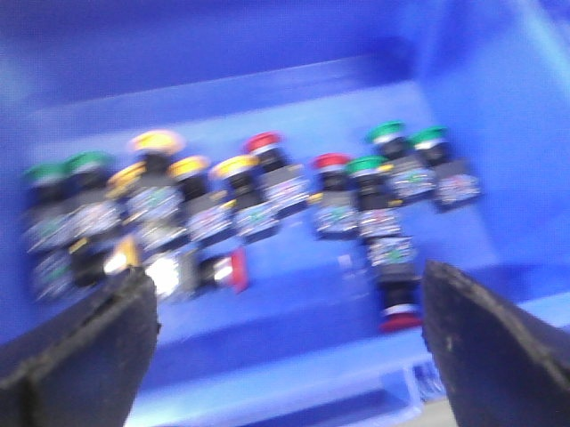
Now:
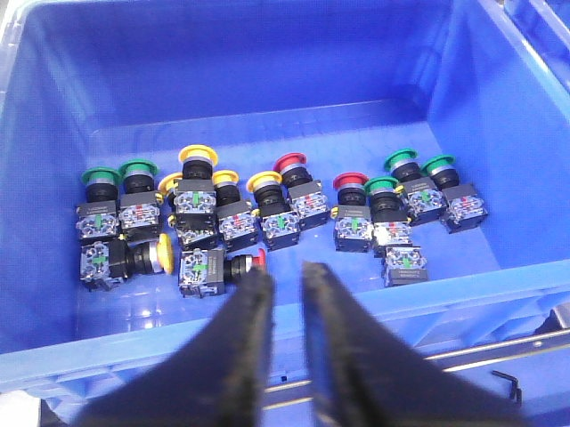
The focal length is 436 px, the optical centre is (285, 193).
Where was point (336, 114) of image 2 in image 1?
[313, 75]
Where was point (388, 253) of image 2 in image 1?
[375, 244]
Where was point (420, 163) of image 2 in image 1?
[409, 134]
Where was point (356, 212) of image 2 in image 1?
[339, 199]
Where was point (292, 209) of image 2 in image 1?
[269, 199]
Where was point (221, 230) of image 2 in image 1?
[192, 228]
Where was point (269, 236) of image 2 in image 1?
[245, 231]
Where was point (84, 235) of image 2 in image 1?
[35, 244]
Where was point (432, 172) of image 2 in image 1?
[422, 145]
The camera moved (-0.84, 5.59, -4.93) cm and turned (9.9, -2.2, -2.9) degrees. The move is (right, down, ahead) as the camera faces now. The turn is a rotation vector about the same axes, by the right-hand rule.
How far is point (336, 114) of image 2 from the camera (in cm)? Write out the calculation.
In image 1: (313, 75)
Lens distortion: small
With the camera's turn undone = (313, 75) rotated by (-9.9, 2.2, 2.9) degrees = (333, 155)
Shift in y = 155 - 114 = 41 px
Pixels from centre = 155 - 193 = -38 px
Depth = (focal length * move down - pixels from centre * move ahead) / shift = (436 * 5.59 - (-38) * (-4.93)) / 41 = (2437.24 - 187.34) / 41 = 2249.9 / 41 = 54.9 cm
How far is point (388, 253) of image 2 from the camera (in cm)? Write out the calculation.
In image 1: (375, 244)
Lens distortion: small
With the camera's turn undone = (375, 244) rotated by (-9.9, 2.2, 2.9) degrees = (392, 329)
Shift in y = 329 - 253 = 76 px
Pixels from centre = 329 - 193 = 136 px
Depth = (focal length * move down - pixels from centre * move ahead) / shift = (436 * 5.59 - 136 * (-4.93)) / 76 = (2437.24 - (-670.48)) / 76 = 3107.72 / 76 = 40.9 cm
